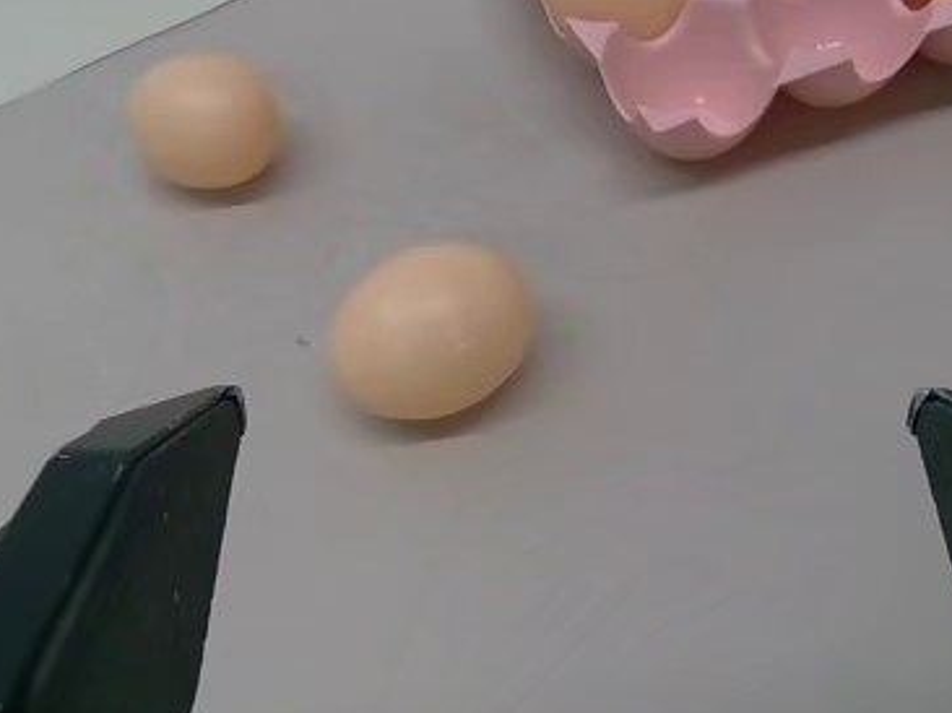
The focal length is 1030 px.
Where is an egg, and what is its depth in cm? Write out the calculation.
Location: (433, 334)
Edge pixels: (331, 331), (534, 331)
Size in the image = 534 − 331 = 203 px
Actual size ≈ 4.5 cm
Distance from the camera = focal length × actual size ÷ size in the image = 1030 × 4.5 ÷ 203 = 22.8 cm
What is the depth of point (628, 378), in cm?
24.1
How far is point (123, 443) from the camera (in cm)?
7.9
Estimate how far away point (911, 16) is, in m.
0.28
